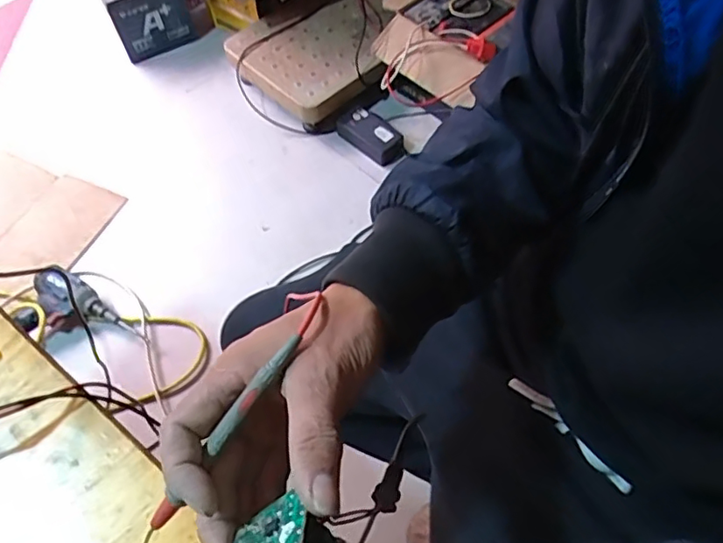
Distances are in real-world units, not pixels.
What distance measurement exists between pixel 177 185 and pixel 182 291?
10.34 inches

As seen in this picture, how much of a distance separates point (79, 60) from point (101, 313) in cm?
72.3

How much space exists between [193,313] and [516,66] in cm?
79.7

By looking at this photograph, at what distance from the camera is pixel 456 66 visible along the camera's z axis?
1057 millimetres

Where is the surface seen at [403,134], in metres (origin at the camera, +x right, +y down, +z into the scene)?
(0.087, -0.285, 1.183)

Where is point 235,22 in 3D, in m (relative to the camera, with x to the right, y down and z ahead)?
(-0.297, -0.588, 1.342)

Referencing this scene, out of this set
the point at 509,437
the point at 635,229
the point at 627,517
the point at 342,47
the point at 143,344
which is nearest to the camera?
the point at 635,229

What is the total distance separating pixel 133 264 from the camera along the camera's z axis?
1.091m

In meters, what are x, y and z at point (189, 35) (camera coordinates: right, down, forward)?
(-0.419, -0.575, 1.385)

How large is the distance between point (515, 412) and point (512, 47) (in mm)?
278

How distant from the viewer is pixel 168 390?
953mm

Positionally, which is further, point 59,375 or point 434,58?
point 434,58

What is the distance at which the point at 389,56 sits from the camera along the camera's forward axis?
1090 millimetres

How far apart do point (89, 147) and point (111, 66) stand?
0.245 metres

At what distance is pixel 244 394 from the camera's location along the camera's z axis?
289 millimetres

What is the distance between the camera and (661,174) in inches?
11.81

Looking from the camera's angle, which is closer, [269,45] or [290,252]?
[290,252]

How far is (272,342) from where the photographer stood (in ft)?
1.007

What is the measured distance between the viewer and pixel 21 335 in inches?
16.86

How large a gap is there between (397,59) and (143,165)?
1.907 feet

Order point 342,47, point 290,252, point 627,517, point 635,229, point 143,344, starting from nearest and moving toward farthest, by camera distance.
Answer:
1. point 635,229
2. point 627,517
3. point 143,344
4. point 290,252
5. point 342,47

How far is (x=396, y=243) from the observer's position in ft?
1.170

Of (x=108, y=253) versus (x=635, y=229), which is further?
(x=108, y=253)
